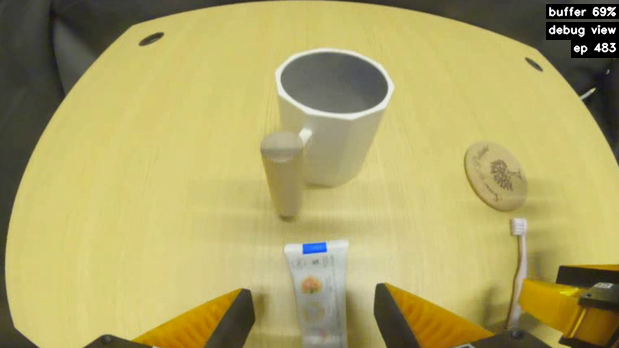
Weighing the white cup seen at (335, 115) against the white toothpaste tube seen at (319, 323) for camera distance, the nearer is the white cup.
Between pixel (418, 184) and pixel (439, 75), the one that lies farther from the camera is pixel (439, 75).
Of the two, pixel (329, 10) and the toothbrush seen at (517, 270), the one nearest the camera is the toothbrush seen at (517, 270).
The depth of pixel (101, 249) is 189 mm.
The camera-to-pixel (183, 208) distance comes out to 217 mm.
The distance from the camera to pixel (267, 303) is 175 mm.
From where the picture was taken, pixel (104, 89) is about 327 mm away.
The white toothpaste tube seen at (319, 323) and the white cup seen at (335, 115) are 166 mm apart.
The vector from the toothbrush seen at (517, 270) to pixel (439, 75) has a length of 317 mm.
